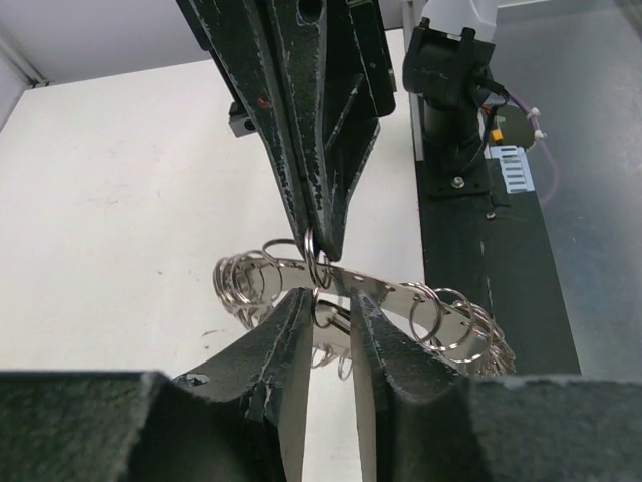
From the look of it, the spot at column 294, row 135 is 0.134 meters from the camera.
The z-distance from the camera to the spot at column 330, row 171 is 0.142 meters.
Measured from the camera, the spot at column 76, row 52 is 0.763 meters away.
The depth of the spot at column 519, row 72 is 0.568 meters.
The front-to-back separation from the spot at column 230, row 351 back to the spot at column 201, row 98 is 0.554 meters.
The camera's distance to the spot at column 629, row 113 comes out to 0.502 meters.
